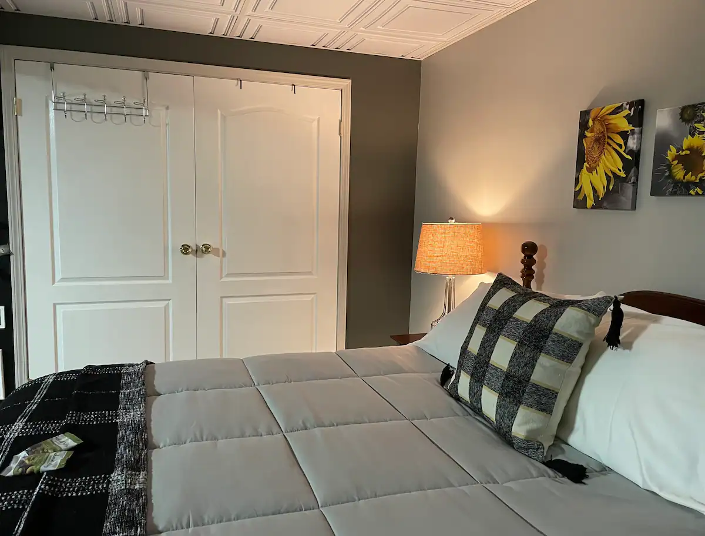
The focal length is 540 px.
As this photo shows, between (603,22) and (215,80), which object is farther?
(215,80)

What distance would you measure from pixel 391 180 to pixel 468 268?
1150mm

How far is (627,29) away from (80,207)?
2.83m

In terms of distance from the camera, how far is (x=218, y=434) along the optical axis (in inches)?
57.2

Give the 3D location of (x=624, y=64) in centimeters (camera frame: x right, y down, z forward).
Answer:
(104, -78, 209)

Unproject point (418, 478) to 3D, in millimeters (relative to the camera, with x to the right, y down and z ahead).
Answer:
(154, 489, 1268)

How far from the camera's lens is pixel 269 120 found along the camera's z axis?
340cm

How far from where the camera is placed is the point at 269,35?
10.4 ft

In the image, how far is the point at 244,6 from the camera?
2686 millimetres

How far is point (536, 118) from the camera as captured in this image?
8.40ft

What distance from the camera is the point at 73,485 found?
116 centimetres

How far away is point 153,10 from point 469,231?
197cm

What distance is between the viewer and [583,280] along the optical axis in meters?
2.30

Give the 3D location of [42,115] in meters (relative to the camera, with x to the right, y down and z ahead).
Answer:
(-1.69, -0.83, 2.97)

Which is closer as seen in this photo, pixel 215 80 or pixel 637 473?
pixel 637 473

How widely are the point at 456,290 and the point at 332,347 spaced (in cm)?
97

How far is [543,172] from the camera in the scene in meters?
2.52

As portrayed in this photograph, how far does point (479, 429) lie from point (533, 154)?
153cm

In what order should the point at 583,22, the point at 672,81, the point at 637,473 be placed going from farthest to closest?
1. the point at 583,22
2. the point at 672,81
3. the point at 637,473

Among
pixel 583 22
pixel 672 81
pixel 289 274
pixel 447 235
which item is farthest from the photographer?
pixel 289 274

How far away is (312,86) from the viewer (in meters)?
3.45

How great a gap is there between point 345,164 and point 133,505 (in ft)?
9.04

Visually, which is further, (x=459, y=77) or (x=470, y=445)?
(x=459, y=77)
